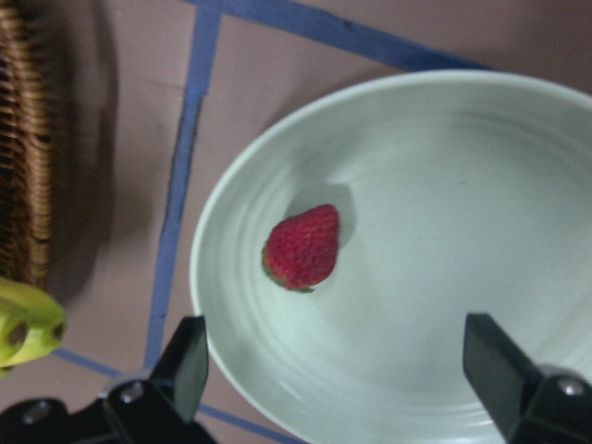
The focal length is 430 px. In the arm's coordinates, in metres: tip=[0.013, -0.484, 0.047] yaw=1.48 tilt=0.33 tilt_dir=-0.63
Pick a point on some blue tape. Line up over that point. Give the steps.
Blue tape: at (208, 16)
Spot straight below the gripper: (344, 270)
Gap right in the image: about -0.053 m
Gap up in the image: about 0.103 m
Image right, in the arm's axes = (cos(yaw), sin(yaw)) = (cos(1.48), sin(1.48)) = (0.091, 0.996)
Image up, in the arm's axes = (-sin(yaw), cos(yaw)) = (-0.996, 0.091)
Move = gap right * image right + gap up * image up = -0.053 * (0.091, 0.996) + 0.103 * (-0.996, 0.091) = (-0.107, -0.043) m
Target = tip + move = (0.013, -0.484) + (-0.107, -0.043) = (-0.094, -0.527) m
Distance to move = sqrt((-0.107)^2 + (-0.043)^2) = 0.115 m
Lined up to begin with (within 0.02 m)? 0.115 >= 0.02, so no
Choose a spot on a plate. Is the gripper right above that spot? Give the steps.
Plate: at (455, 173)
Spot straight below the gripper: (344, 270)
Gap right in the image: about 0.040 m
Gap up in the image: about 0.049 m
Image right, in the arm's axes = (cos(yaw), sin(yaw)) = (cos(1.48), sin(1.48)) = (0.091, 0.996)
Image up, in the arm's axes = (-sin(yaw), cos(yaw)) = (-0.996, 0.091)
Move = gap right * image right + gap up * image up = 0.040 * (0.091, 0.996) + 0.049 * (-0.996, 0.091) = (-0.045, 0.044) m
Target = tip + move = (0.013, -0.484) + (-0.045, 0.044) = (-0.032, -0.440) m
Distance to move = sqrt((-0.045)^2 + 0.044^2) = 0.063 m
Lined up (within 0.02 m)? 0.063 >= 0.02, so no
